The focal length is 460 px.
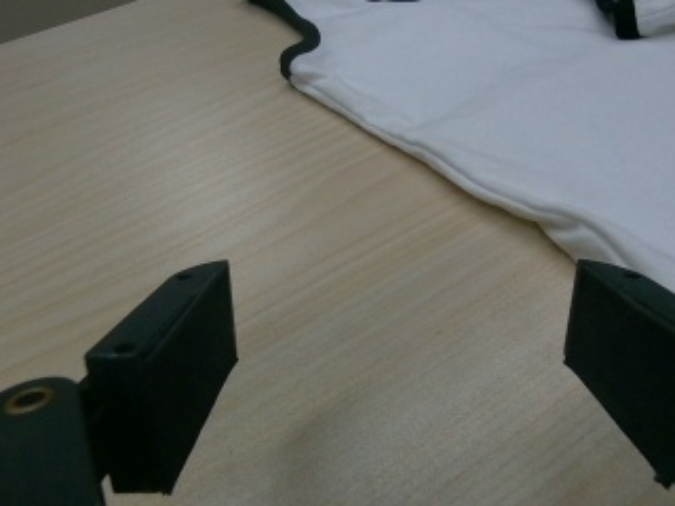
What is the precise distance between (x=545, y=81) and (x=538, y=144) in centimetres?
5.0

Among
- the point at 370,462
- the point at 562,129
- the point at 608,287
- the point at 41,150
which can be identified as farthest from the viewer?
the point at 41,150

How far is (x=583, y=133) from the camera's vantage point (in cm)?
17.6

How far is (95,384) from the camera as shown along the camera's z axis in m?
0.067

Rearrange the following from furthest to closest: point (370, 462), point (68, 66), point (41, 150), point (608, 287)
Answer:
point (68, 66) > point (41, 150) > point (370, 462) > point (608, 287)

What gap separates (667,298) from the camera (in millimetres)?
75

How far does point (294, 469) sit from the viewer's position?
0.115 m

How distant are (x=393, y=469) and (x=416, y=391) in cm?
2.1

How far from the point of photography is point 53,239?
7.67 inches

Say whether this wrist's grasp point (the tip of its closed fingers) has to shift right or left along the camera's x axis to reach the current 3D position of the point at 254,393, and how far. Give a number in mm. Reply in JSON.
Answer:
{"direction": "left", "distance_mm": 40}

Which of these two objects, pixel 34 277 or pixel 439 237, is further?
pixel 34 277

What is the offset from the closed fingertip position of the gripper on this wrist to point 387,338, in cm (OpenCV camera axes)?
(-0.2, 1.8, 2.3)

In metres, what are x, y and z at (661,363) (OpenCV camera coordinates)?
(0.051, 0.018, 0.069)

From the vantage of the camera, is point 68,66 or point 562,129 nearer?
point 562,129

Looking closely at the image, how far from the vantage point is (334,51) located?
10.64 inches

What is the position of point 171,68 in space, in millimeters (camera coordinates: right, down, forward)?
(-103, -116, 292)

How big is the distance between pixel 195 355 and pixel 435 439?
0.066m

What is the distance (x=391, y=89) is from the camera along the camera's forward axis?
0.226m

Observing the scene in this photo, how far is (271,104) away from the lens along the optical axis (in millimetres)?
242

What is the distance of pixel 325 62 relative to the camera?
0.858ft

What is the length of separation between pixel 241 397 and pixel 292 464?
0.083 ft

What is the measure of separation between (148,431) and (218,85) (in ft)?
0.777

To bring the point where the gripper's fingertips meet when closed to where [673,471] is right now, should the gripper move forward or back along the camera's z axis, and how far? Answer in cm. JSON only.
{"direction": "back", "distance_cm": 4.7}

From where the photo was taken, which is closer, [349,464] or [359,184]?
[349,464]

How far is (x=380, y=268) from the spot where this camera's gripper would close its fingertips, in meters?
0.041

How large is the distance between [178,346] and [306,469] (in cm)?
5.8

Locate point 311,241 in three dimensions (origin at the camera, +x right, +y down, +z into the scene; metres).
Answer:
(-0.009, -0.004, 0.168)
